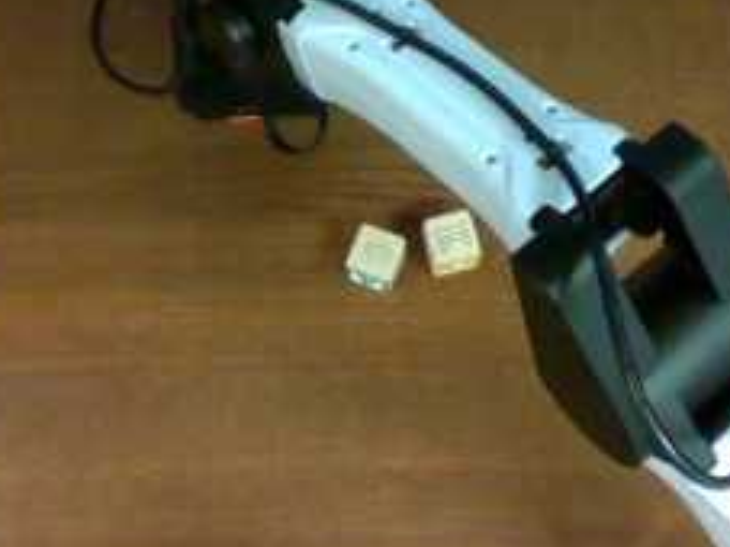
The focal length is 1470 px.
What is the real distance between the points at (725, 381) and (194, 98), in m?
0.376
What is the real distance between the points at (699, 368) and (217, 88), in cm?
36.8
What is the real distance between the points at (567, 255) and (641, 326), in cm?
4.6
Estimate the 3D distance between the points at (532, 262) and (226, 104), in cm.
34.1
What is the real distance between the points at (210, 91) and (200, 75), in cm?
1.1
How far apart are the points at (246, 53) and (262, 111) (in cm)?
17.2
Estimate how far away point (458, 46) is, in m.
0.643
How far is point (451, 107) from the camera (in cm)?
62.3
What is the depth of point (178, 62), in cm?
86.5
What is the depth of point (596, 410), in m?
0.610
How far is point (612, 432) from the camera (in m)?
0.613
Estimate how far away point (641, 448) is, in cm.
59.4
